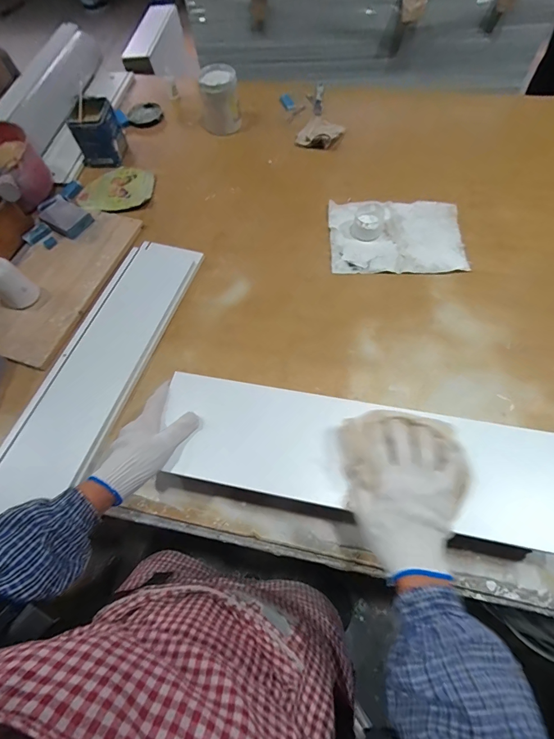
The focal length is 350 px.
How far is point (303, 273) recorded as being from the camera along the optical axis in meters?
0.722

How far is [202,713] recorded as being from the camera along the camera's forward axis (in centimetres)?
21.0

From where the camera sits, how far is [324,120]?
0.943 m

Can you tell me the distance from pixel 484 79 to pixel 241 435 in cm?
166.6

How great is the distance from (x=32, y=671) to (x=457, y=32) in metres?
1.890

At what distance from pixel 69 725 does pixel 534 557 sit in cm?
54.8

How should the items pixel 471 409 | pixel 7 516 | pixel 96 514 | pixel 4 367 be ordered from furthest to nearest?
pixel 4 367 → pixel 471 409 → pixel 96 514 → pixel 7 516

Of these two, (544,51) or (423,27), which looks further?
(544,51)

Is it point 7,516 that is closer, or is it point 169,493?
point 7,516

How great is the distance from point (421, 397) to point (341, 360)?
0.148 m

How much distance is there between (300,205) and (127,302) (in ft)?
1.507

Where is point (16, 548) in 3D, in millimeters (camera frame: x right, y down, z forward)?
(-254, 174, 341)

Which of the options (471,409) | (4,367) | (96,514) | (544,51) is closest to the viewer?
(96,514)

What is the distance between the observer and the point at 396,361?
0.621 m

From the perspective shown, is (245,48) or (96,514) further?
(245,48)

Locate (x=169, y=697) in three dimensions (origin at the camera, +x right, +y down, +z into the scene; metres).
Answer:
(-0.066, 0.203, 0.217)

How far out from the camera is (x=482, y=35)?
1.233 metres

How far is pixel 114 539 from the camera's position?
1061 mm

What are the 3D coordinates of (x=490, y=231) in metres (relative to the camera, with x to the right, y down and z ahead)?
(0.463, -0.299, 0.759)

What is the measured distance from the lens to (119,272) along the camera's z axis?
0.741 metres

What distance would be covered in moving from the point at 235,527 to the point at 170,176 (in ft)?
2.753

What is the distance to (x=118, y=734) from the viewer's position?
18.5 cm

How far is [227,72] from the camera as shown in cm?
86.3
